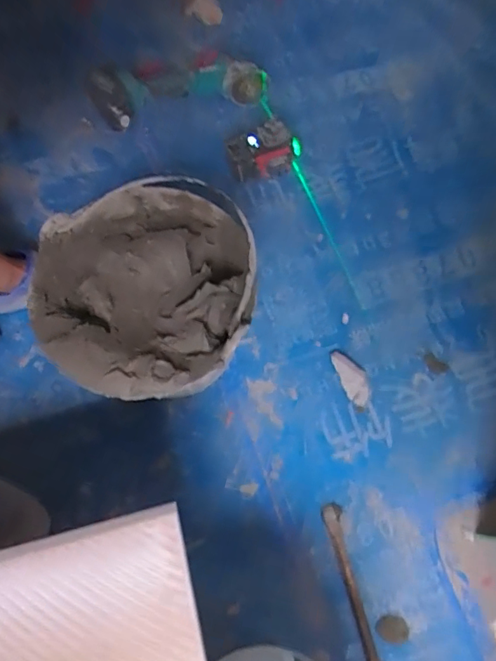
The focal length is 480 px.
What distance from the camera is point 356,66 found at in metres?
1.116

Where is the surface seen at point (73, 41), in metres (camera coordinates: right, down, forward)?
(-0.374, -0.619, 1.017)

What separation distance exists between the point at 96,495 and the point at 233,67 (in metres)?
0.841

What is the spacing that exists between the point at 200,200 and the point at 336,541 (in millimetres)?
572

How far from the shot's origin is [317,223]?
0.972 meters

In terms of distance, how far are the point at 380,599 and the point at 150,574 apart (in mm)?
455

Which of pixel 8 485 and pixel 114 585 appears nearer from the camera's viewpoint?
pixel 114 585

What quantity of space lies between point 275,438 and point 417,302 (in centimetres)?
37.8

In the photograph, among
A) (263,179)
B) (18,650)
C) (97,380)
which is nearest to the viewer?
(18,650)

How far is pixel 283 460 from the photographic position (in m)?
0.815

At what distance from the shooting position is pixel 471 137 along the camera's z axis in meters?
1.047

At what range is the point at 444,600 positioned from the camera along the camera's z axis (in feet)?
2.416

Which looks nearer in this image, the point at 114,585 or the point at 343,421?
the point at 114,585

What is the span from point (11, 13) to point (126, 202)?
662mm

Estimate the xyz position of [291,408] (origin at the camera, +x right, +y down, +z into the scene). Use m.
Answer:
(0.077, 0.139, 0.852)

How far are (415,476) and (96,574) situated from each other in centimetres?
55.9

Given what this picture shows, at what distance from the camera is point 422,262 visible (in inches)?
37.51

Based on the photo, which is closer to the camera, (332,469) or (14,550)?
(14,550)

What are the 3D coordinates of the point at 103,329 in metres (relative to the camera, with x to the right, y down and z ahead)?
(-0.197, -0.002, 0.652)

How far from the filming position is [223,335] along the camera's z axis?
0.651 m

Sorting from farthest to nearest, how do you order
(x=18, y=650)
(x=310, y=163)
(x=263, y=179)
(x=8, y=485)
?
(x=310, y=163) > (x=263, y=179) > (x=8, y=485) > (x=18, y=650)

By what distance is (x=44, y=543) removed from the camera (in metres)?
0.462

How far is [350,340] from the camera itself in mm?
883
